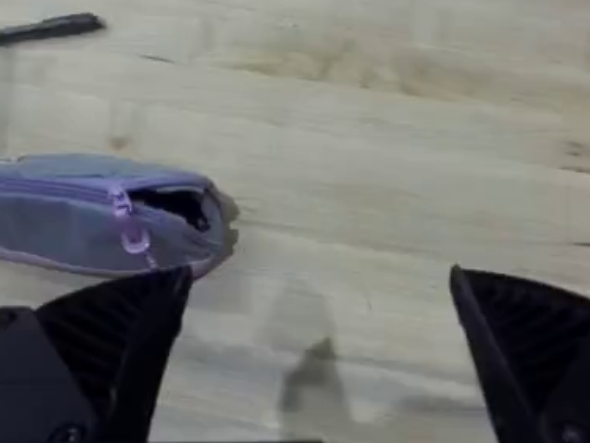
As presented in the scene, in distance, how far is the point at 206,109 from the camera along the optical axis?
501 mm

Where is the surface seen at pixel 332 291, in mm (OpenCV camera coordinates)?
(30, 55, 447)

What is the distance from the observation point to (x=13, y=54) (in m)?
0.53

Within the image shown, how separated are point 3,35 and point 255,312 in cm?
34.3

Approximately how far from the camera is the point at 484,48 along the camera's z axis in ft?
1.63

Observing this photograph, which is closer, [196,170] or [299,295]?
[299,295]

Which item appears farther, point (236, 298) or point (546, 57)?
point (546, 57)

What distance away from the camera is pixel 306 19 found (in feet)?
1.70

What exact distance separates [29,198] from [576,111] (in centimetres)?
42.4

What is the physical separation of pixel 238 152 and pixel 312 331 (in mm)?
161

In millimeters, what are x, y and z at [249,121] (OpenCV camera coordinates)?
(-39, -86, 495)

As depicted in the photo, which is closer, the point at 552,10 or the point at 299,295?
the point at 299,295

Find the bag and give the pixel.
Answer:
(73,212)

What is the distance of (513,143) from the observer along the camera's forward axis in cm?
46.8

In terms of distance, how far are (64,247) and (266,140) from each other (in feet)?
0.59

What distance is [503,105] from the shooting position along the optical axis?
47.8 centimetres

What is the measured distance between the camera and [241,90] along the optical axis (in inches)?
19.84

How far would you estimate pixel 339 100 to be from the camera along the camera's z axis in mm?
493
